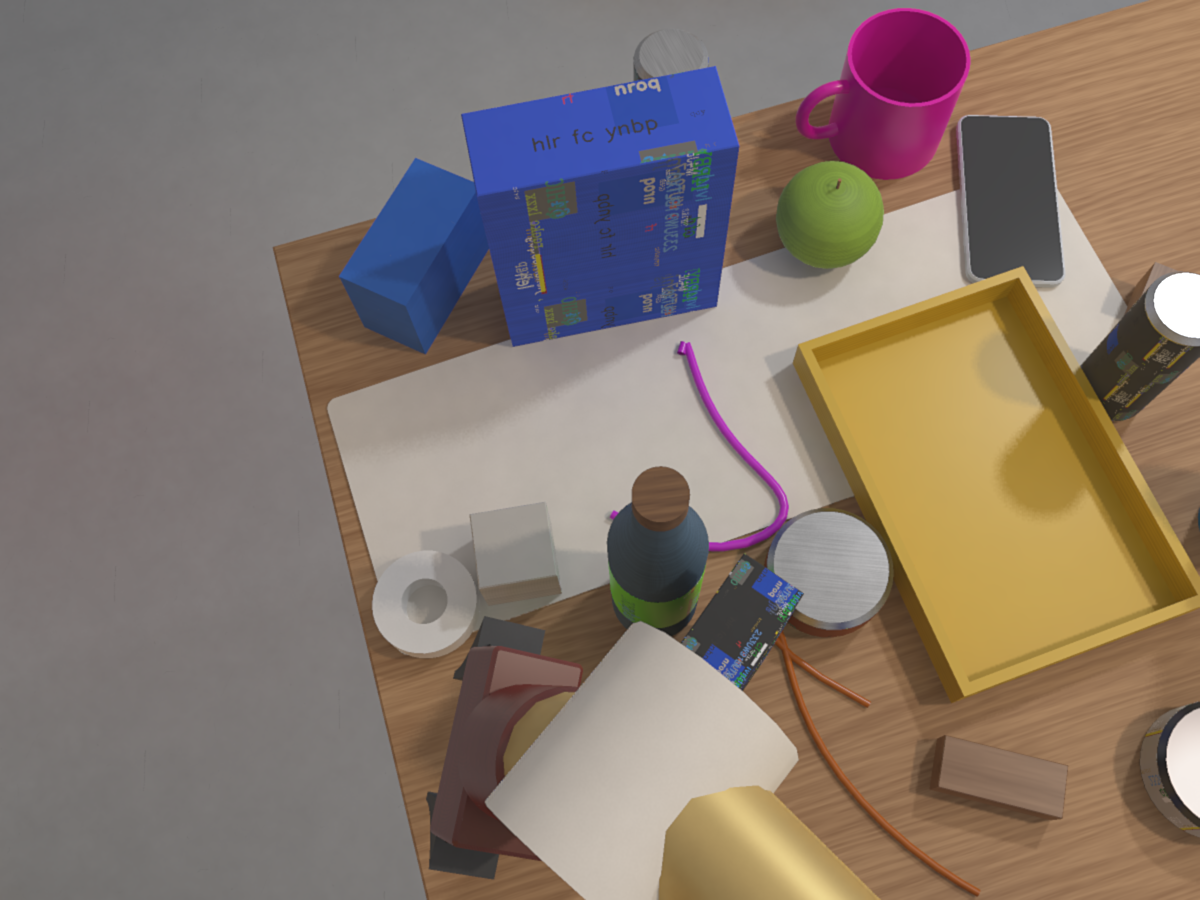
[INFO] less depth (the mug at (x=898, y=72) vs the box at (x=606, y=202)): the box
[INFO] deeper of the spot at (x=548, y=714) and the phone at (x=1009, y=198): the phone at (x=1009, y=198)
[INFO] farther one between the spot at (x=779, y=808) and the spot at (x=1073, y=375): the spot at (x=1073, y=375)
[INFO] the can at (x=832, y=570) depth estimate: 30 inches
